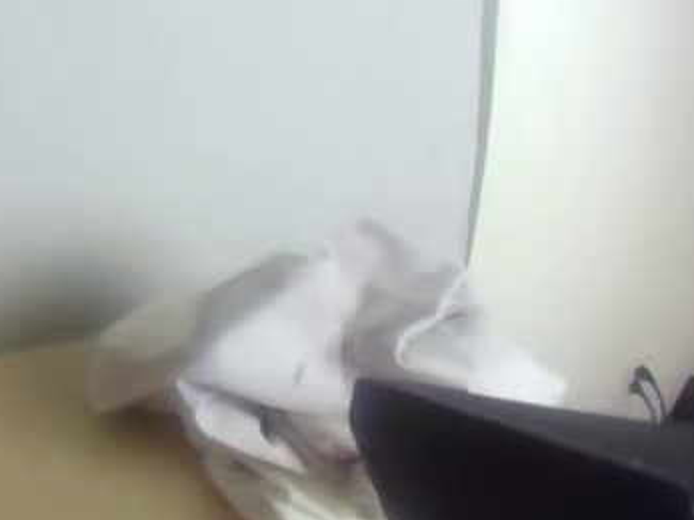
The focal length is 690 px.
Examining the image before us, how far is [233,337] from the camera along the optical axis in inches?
14.52

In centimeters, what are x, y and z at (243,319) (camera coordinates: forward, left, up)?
(37.7, 5.7, -3.3)

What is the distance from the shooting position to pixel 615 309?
45.88 inches

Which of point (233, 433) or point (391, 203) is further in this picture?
point (391, 203)

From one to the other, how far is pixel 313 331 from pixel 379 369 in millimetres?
44

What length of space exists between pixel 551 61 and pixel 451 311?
544mm

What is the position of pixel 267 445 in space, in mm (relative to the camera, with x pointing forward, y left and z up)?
(379, 42, -105)

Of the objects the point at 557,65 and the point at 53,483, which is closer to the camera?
the point at 53,483

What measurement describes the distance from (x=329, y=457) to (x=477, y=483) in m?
0.317

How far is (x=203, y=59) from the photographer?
614 millimetres

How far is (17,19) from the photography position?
51.1cm

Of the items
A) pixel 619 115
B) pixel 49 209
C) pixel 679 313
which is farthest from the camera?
pixel 679 313

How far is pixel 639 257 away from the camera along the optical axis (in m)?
1.132

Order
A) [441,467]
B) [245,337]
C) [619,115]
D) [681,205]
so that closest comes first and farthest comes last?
[441,467] < [245,337] < [619,115] < [681,205]

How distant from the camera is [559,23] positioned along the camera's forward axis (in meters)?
0.812

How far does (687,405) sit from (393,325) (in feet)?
4.652

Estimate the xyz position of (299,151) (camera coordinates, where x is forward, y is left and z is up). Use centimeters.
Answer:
(71.1, 4.9, 11.3)

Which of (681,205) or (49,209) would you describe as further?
(681,205)

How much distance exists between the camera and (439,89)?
766mm

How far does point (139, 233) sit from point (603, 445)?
25.35 inches

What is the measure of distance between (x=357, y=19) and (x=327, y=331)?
397 mm

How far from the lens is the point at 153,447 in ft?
1.474

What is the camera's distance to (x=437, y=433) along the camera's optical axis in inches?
3.54
